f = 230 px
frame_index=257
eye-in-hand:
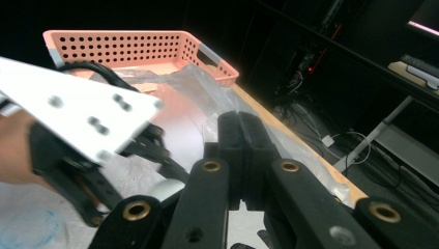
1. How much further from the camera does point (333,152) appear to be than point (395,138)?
The distance from the camera to point (333,152) exceeds that to point (395,138) by 0.28 m.
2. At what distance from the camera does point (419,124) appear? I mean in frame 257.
The estimated depth of point (419,124) from the camera is 1.28 m.
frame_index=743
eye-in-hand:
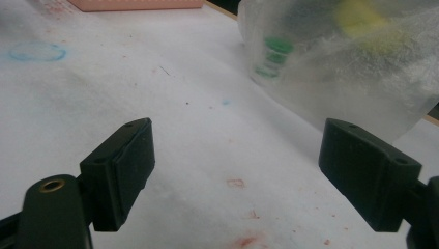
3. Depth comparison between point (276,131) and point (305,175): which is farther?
Measured from the camera, the farther of point (276,131) and point (305,175) is point (276,131).
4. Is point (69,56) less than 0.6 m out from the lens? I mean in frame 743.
yes
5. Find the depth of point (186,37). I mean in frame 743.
As far as I can tell, point (186,37) is 0.37 m from the camera.
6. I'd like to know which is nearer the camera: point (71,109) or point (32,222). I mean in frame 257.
Comparing how far point (71,109) and point (32,222) are from the camera, the nearer is point (71,109).
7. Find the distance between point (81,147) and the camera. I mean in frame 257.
The distance between the lens and point (81,147) is 0.12 m.
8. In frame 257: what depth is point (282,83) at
The image puts point (282,83) at a depth of 1.85 m.
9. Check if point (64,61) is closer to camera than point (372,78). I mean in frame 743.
no
